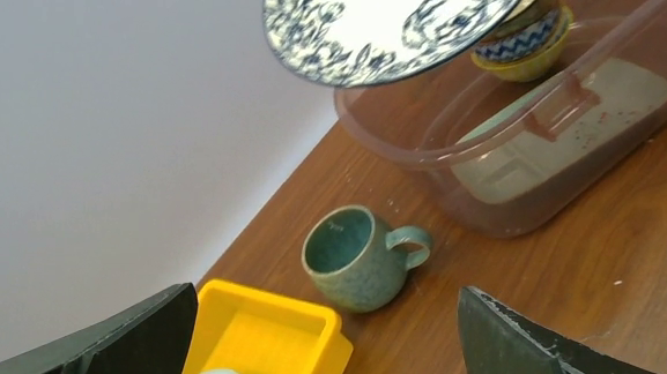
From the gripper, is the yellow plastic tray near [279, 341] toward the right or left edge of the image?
left
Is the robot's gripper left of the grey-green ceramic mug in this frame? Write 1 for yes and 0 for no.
1
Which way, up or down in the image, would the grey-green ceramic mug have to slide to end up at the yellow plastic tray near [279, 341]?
down
